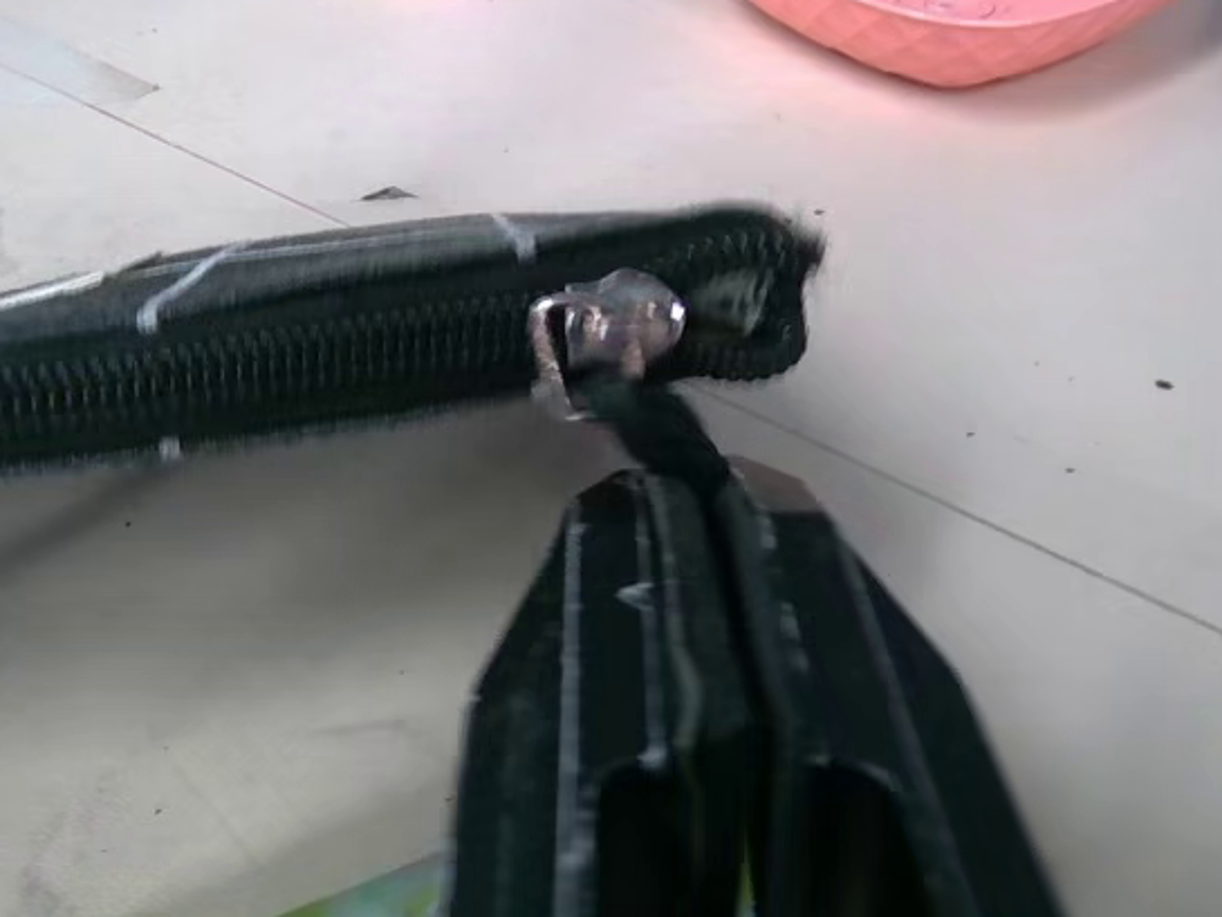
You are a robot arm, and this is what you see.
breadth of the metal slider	1.1 cm
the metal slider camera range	8.5 cm
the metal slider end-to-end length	1.6 cm
